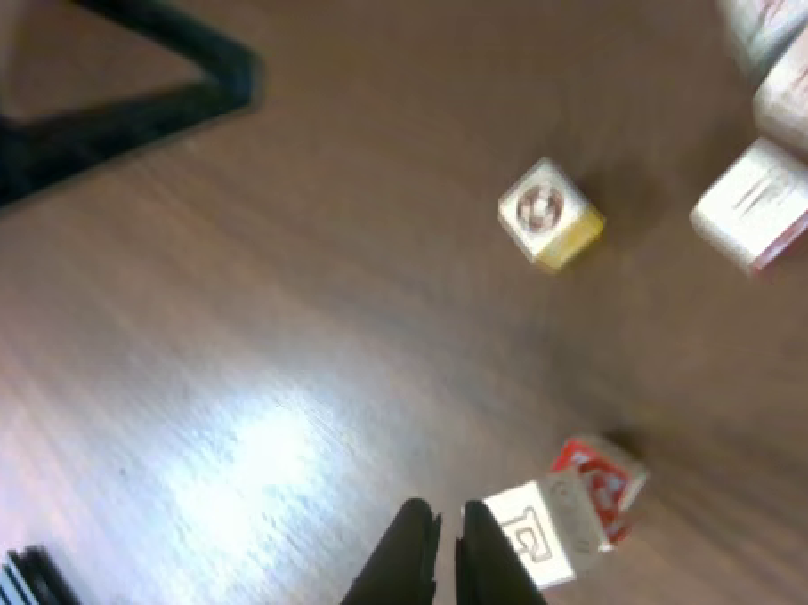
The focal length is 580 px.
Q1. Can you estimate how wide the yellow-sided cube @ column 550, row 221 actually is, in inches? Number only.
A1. 1.7

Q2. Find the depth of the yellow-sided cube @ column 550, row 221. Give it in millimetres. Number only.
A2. 248

